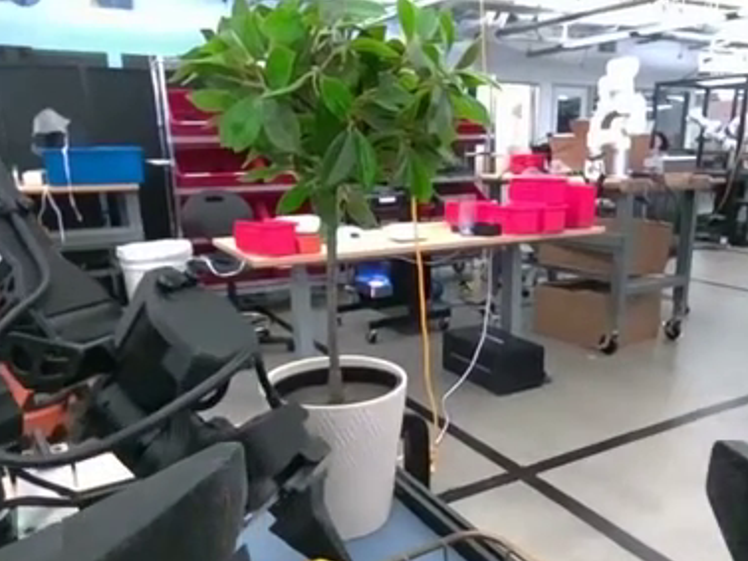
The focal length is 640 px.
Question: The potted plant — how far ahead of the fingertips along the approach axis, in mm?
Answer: 375

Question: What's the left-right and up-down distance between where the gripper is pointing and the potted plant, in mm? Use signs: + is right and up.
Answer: -63, +67

